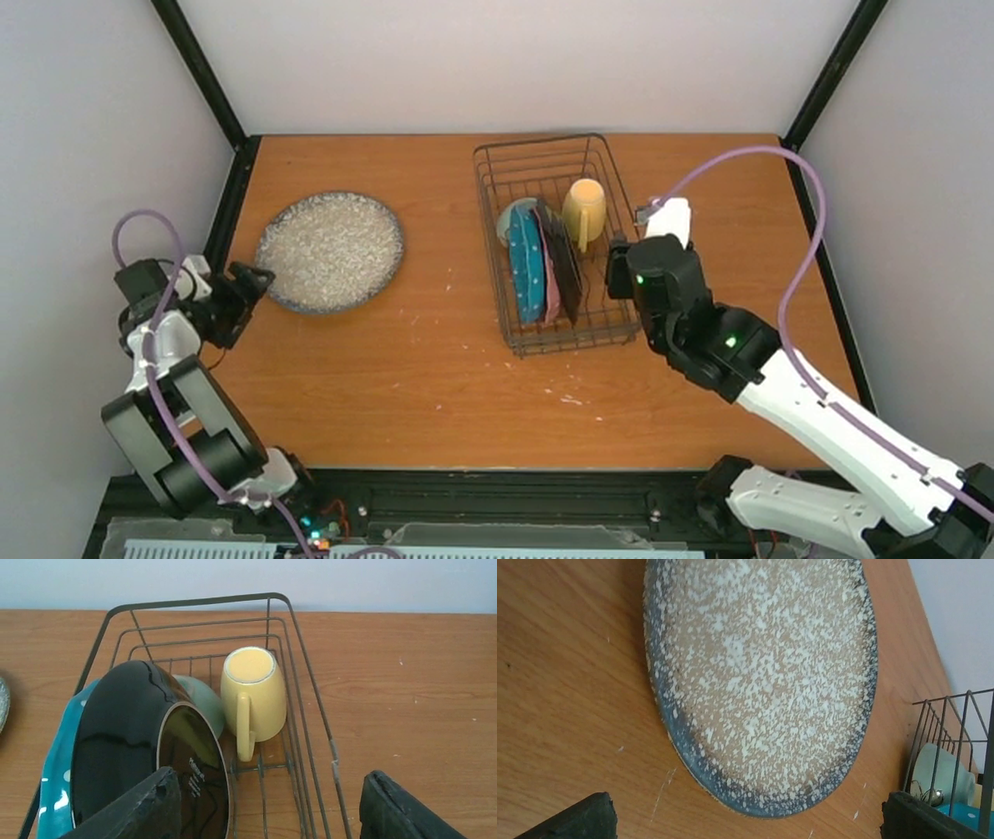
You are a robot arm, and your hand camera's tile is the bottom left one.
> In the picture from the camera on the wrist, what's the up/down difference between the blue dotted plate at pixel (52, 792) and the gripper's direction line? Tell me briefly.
8 cm down.
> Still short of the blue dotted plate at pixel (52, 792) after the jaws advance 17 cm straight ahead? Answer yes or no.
no
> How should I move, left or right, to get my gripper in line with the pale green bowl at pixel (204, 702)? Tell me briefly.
Left, as far as I can tell.
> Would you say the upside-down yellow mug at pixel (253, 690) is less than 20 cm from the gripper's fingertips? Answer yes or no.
no
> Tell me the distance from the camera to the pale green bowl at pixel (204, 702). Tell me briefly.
Estimated at 40 cm.
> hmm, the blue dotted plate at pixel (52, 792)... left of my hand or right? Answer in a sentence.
For the blue dotted plate at pixel (52, 792), it's left.
